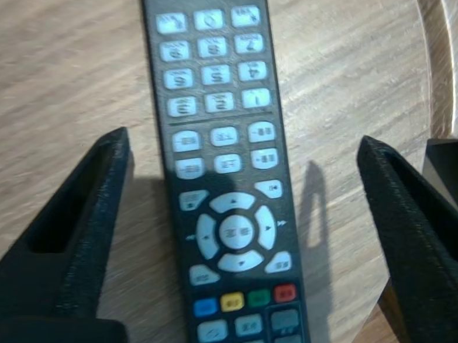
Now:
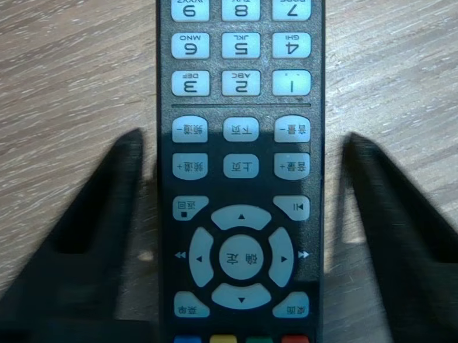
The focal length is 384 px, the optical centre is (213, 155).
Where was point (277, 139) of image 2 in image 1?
[251, 140]
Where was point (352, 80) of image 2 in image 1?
[298, 90]
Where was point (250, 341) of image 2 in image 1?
[251, 294]
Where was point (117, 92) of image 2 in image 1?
[118, 119]
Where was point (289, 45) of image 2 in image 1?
[250, 71]
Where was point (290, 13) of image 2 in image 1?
[248, 47]
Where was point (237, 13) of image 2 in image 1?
[210, 51]
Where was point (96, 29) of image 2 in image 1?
[95, 71]
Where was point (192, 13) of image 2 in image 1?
[176, 54]
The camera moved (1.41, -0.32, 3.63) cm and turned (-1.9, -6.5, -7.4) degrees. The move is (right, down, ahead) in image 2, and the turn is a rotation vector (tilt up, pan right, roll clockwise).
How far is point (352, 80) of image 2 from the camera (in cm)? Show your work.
In image 1: (298, 90)
Lens distortion: small
Corrected for the turn = (298, 90) rotated by (1.9, 6.5, 7.4) degrees = (355, 89)
Parallax in y = 89 - 80 = 9 px, too small to triangulate
Depth by eye: about 13.0 cm
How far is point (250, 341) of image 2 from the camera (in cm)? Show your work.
In image 1: (251, 294)
Lens distortion: small
Corrected for the turn = (251, 294) rotated by (1.9, 6.5, 7.4) degrees = (277, 288)
Parallax in y = 288 - 341 = -53 px
Pixels from centre = 288 - 155 = 133 px
Depth = (focal length * move down - pixels from centre * move ahead) / parallax = (384 * (-0.32) - 133 * 3.63) / (-53) = (-122.88 - 482.79) / (-53) = -605.67 / (-53) = 11.4 cm
